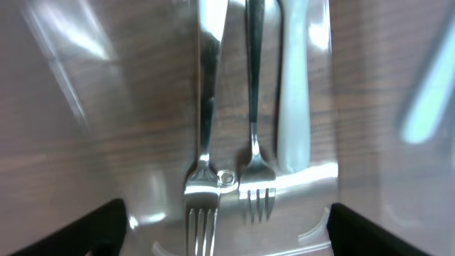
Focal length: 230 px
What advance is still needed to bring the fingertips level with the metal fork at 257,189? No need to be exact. approximately 6 centimeters
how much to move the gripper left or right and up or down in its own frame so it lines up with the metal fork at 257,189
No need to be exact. 2 centimeters right; 4 centimeters down
